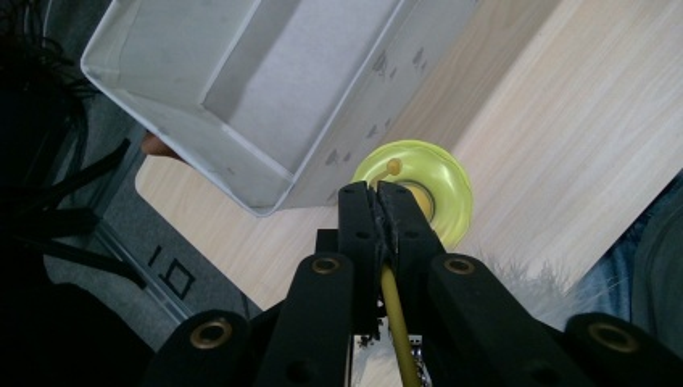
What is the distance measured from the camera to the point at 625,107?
0.38m

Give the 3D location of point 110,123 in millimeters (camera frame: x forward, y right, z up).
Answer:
(1412, -941, 287)

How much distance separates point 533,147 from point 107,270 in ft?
4.87

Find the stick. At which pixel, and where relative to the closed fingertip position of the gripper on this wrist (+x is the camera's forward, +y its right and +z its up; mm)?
[395, 310], offset (-34, 3, -19)

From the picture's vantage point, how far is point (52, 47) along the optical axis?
1.50 metres

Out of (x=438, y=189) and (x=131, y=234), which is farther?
(x=131, y=234)

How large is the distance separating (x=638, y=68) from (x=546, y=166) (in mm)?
138

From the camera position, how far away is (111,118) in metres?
1.41

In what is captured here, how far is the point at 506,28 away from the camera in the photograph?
419 millimetres

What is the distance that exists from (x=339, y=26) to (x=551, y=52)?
26.6 centimetres

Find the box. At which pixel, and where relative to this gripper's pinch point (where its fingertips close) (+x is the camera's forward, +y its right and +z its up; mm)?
(242, 97), offset (406, -157, 151)

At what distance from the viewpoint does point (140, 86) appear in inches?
16.74

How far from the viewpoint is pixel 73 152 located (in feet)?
4.77

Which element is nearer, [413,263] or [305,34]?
[413,263]

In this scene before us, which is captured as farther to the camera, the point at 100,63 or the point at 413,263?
the point at 100,63

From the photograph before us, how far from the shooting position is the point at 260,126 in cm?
51.4

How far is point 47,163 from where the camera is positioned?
1.45 m

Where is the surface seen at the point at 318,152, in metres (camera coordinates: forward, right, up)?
(0.298, -0.020, 0.035)

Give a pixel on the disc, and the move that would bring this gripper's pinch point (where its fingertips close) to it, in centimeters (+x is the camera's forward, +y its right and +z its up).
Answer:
[453,191], offset (5.6, 4.5, 0.9)

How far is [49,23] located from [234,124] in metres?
1.62
